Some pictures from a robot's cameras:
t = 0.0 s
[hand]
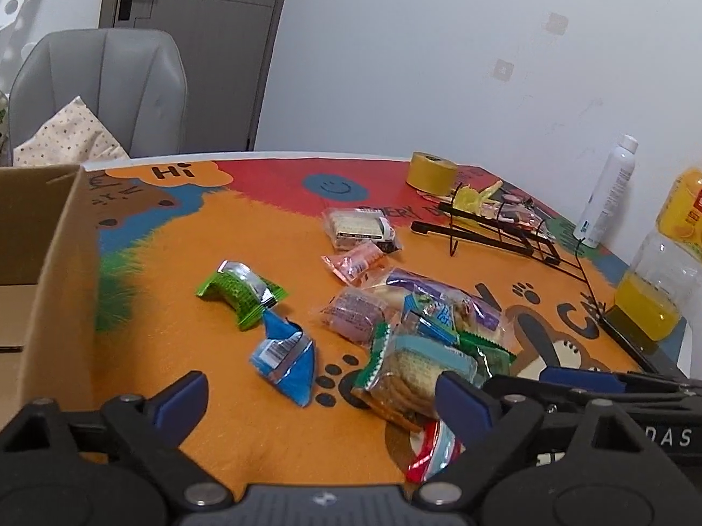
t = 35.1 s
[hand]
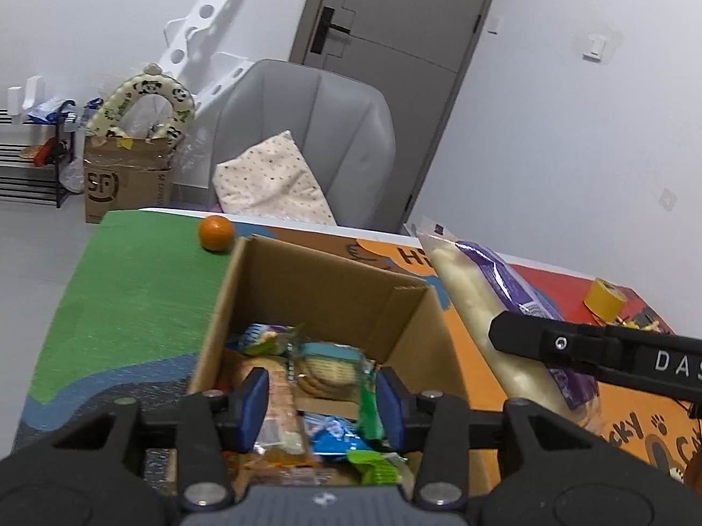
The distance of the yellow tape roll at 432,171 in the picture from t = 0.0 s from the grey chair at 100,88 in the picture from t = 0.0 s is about 33 inches.
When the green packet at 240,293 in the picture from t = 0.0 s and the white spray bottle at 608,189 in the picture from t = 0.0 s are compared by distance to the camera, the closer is the green packet.
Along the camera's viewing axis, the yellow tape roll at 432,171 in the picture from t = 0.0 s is 24 inches out.
